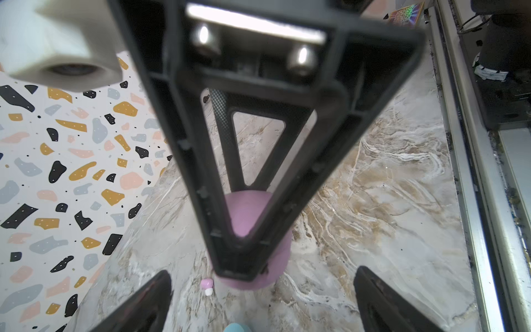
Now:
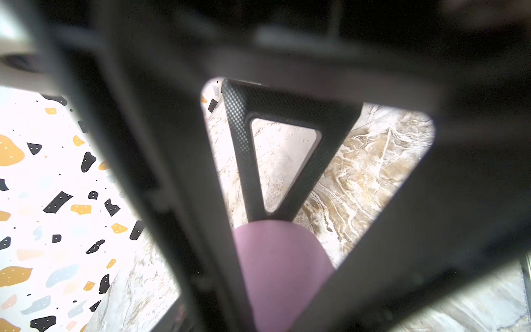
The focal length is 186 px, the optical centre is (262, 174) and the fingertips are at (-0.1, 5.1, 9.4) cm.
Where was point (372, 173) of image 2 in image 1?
[346, 180]
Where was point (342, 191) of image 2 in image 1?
[320, 198]
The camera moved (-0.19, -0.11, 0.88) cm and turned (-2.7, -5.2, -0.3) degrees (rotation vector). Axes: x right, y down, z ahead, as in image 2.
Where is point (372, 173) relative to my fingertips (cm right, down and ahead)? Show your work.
Same point in image 1: (346, 180)
Lens distortion: small
With the camera's turn undone = (346, 180) rotated by (2.7, 5.2, 0.3) degrees = (367, 172)
Parallax in x = 367 − 372 = -5 px, too small to triangulate
Estimated depth ≈ 26.0 cm
Right of the camera = (x − centre x) × depth ÷ focal length = (372 − 262) × 26.0 ÷ 186 = 15.4 cm
Down from the camera = (y − centre y) × depth ÷ focal length = (173 − 174) × 26.0 ÷ 186 = -0.1 cm
From the fingertips = (right, down, depth) − fingertips = (15.4, -0.1, 26.0) − (-0.1, 5.1, 9.4) = (15.5, -5.2, 16.6) cm
Between the fingers? no
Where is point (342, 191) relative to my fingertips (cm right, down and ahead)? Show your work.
Same point in image 1: (320, 198)
Lens distortion: small
With the camera's turn undone = (320, 198) rotated by (2.7, 5.2, 0.3) degrees = (339, 190)
Parallax in x = 339 − 342 = -3 px, too small to triangulate
Estimated depth ≈ 27.0 cm
Right of the camera ≈ 11.7 cm
Down from the camera ≈ 2.2 cm
From the fingertips = (right, down, depth) − fingertips = (11.7, 2.2, 27.0) − (-0.1, 5.1, 9.4) = (11.8, -2.9, 17.6) cm
Between the fingers? no
